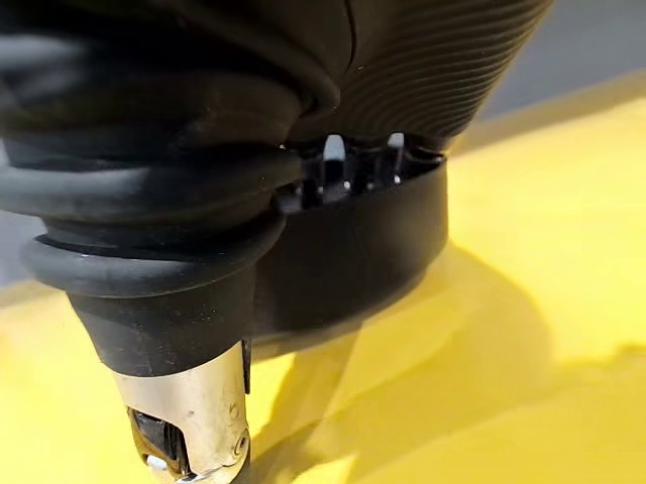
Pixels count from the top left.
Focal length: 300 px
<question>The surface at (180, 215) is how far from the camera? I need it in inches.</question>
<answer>2.1 inches.</answer>
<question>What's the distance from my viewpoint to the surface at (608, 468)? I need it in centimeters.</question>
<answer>7.7 centimeters.</answer>
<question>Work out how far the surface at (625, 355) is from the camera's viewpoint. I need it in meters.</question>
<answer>0.098 meters.</answer>
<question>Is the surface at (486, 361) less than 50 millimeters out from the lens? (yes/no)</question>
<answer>No.</answer>
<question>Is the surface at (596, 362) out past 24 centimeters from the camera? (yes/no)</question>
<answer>No.</answer>
